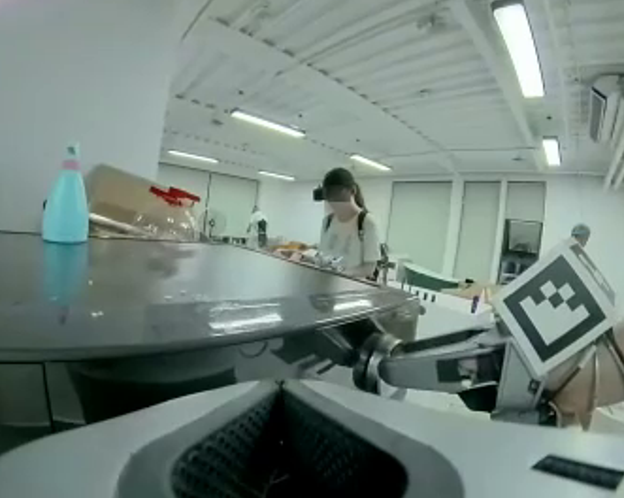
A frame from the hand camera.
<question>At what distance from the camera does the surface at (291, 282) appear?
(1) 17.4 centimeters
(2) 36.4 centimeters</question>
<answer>2</answer>
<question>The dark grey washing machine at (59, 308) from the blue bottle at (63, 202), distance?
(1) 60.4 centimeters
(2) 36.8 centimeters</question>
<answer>2</answer>
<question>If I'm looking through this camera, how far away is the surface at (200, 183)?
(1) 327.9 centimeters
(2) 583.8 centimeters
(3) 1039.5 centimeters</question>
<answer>2</answer>
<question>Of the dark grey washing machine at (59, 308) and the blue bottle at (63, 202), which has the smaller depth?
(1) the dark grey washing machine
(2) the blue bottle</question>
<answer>1</answer>
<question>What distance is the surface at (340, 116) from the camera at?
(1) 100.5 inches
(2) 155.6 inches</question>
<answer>2</answer>
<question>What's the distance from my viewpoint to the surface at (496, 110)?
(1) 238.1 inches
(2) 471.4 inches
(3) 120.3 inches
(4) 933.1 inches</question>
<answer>3</answer>
